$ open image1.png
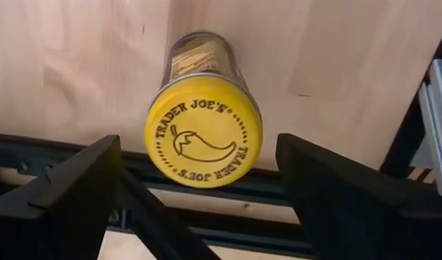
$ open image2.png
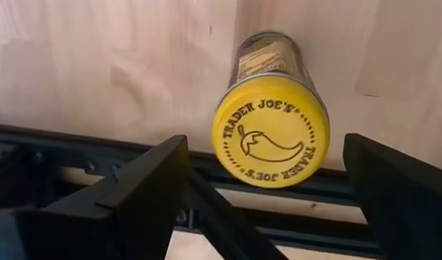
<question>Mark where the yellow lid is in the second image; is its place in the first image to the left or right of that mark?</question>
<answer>left</answer>
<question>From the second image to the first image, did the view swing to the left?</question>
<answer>no</answer>
